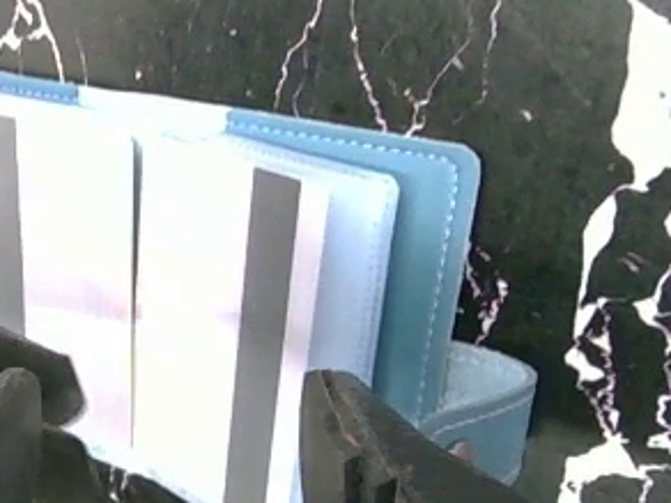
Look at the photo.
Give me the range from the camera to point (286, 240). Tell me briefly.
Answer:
Looks like 193 mm.
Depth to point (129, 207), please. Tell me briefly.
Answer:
Depth: 211 mm.
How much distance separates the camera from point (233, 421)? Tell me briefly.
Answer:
210 mm.
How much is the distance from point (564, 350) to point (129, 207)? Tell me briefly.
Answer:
About 101 mm, straight-line.
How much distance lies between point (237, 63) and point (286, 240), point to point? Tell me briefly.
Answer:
Roughly 42 mm.
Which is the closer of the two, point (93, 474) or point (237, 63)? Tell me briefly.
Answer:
Closer: point (93, 474)
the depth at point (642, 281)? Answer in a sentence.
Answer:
Point (642, 281) sits about 177 mm away.
